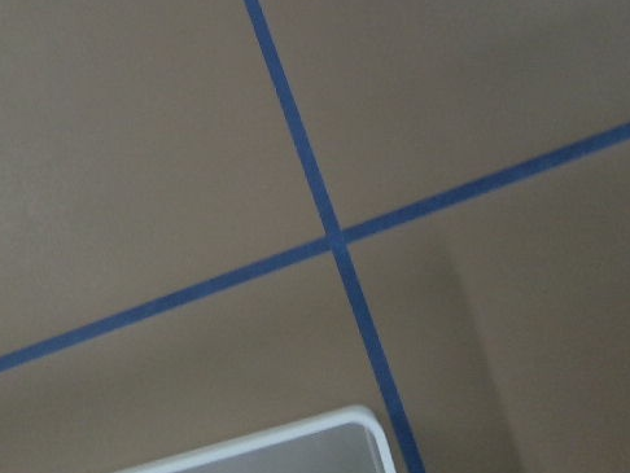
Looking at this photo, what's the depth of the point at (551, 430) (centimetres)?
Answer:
36.0 cm
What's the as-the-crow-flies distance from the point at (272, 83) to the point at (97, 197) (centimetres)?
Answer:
14.6 cm
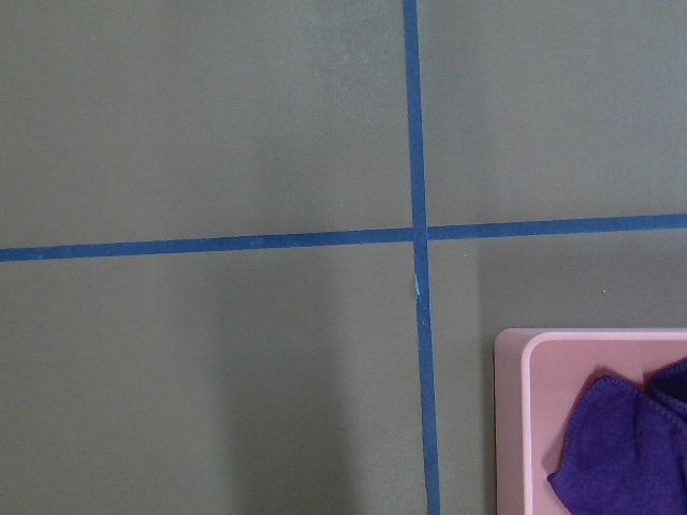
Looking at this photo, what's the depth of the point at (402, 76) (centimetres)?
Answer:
36.6 cm
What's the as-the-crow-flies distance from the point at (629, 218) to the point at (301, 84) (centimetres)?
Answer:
25.7 cm
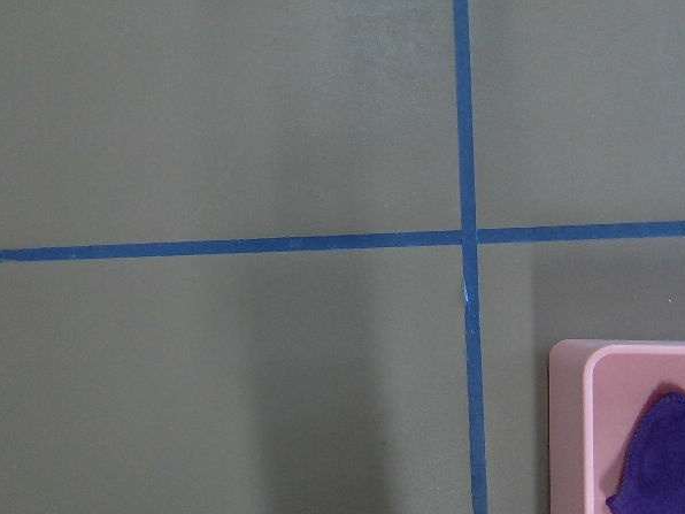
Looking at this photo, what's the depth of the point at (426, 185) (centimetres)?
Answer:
36.8 cm
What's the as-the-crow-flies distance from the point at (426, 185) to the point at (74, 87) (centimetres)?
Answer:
27.5 cm
